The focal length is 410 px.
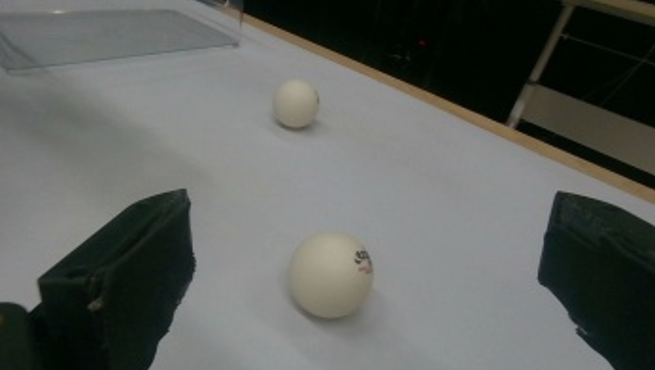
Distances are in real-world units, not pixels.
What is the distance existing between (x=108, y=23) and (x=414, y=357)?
0.380m

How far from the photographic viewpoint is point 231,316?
18.7 cm

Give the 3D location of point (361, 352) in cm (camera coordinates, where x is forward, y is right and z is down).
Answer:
(18.5, 1.5, 7.6)

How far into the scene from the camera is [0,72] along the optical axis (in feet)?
1.096

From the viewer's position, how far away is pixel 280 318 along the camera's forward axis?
0.629 feet

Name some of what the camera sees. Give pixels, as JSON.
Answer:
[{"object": "clear plastic tray", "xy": [102, 33]}]

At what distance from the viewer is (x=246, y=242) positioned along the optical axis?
0.750 ft

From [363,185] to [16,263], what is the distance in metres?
0.208

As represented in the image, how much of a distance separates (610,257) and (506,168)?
0.322 meters

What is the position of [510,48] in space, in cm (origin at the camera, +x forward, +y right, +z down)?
(151.2, 67.3, -50.3)

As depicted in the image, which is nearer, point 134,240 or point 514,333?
point 134,240

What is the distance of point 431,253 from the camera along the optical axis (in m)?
0.252

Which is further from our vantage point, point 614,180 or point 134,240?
point 614,180

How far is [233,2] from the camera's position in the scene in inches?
18.29

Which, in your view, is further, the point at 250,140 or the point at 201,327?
the point at 250,140

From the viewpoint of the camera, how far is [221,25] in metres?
0.471

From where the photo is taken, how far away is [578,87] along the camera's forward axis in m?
1.548

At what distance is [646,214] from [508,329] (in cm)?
23.4
